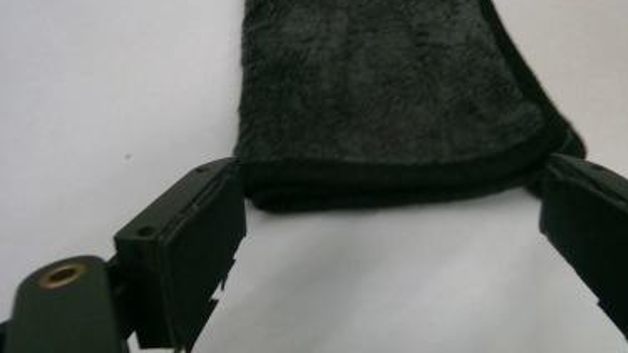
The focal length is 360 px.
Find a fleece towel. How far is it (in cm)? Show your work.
Pixel: (397, 112)
Endpoints: (243, 81), (536, 81)
Size in pixels = 536 - 243 = 293 px
Real size ≈ 14.3 cm
Distance from the camera = focal length · real size / size in pixels = 360 · 14.3 / 293 = 17.6 cm
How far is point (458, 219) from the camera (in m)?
0.160
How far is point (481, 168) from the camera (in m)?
0.154
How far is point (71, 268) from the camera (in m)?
0.062
